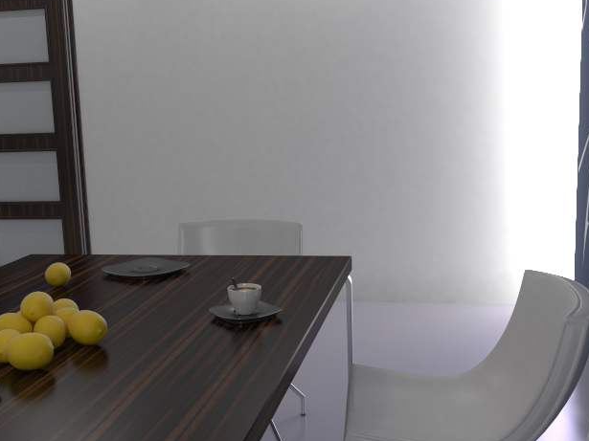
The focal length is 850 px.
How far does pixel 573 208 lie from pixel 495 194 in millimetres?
436

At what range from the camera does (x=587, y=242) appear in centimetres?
424

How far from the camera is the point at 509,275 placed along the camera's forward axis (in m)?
5.07

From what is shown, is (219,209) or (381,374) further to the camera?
(219,209)

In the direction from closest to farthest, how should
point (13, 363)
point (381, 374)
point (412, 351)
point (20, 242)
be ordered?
point (13, 363) < point (381, 374) < point (412, 351) < point (20, 242)

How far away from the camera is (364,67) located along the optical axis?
5.03 metres

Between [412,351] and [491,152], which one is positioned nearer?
[412,351]

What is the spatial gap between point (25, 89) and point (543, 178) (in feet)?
10.7

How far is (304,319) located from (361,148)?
3.19m

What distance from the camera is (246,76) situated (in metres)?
5.16

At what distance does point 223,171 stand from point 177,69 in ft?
2.26

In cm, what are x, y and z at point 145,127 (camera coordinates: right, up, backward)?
(-94, 58, -532)

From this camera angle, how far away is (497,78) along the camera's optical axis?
16.1 feet

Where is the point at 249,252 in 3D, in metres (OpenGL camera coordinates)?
(-0.18, -0.13, -3.40)

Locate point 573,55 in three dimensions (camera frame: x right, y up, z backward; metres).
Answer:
(1.54, 0.91, -4.81)

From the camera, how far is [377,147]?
5083mm

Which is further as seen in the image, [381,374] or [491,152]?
[491,152]

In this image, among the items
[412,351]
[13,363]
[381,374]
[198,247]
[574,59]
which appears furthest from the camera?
[574,59]

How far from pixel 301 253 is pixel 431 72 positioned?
2057mm

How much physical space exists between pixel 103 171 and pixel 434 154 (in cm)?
208

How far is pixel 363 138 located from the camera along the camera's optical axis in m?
5.09

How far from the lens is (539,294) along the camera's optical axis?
2295mm

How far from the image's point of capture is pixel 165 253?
17.8 ft
